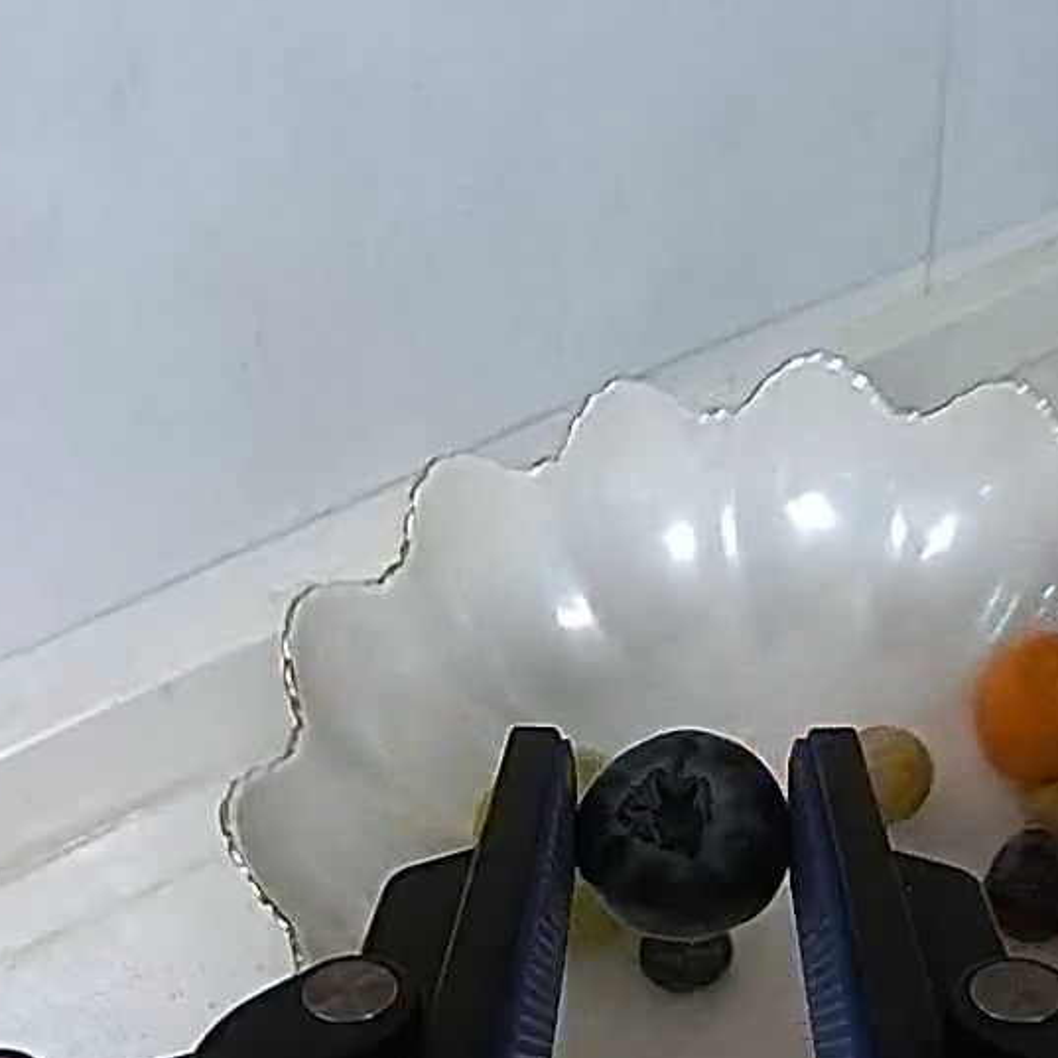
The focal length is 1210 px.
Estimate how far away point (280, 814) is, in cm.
26.4
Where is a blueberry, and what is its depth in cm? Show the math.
Location: (676, 828)
Edges: (606, 905), (765, 767)
Apparent size = sqrt((765 - 606)^2 + (905 - 767)^2) = 211 px
Real size ≈ 2.0 cm
Distance = focal length * real size / apparent size = 1210 * 2.0 / 211 = 11.5 cm
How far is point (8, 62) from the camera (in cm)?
22.7
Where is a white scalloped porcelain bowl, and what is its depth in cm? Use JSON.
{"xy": [765, 572], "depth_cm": 37.6}
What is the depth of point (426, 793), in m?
0.308
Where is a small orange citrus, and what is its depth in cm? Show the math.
Location: (1049, 704)
Edges: (1053, 631), (1053, 783)
Apparent size = 783 - 631 = 152 px
Real size ≈ 4.2 cm
Distance = focal length * real size / apparent size = 1210 * 4.2 / 152 = 33.4 cm
